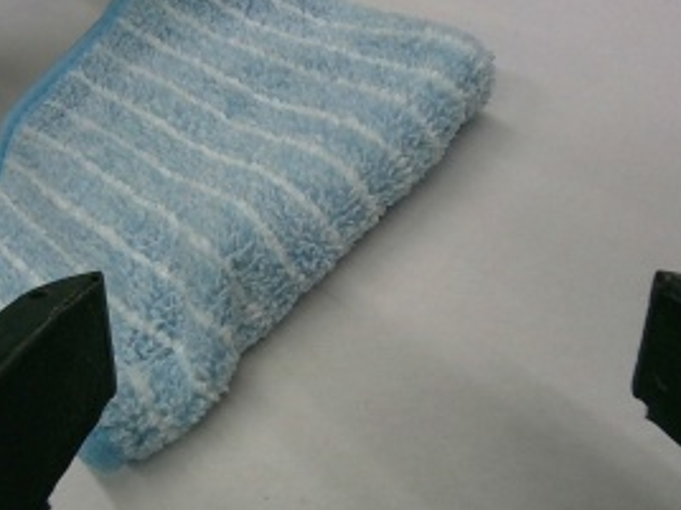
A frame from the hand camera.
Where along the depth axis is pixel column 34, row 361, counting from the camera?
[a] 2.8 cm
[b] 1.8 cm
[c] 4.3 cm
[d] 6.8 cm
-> [d]
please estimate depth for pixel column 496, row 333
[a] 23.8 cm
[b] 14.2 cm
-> [b]
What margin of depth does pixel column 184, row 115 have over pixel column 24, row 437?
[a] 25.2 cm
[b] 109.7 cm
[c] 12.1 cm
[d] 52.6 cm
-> [c]
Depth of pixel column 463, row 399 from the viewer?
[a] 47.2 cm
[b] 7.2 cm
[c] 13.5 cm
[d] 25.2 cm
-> [c]
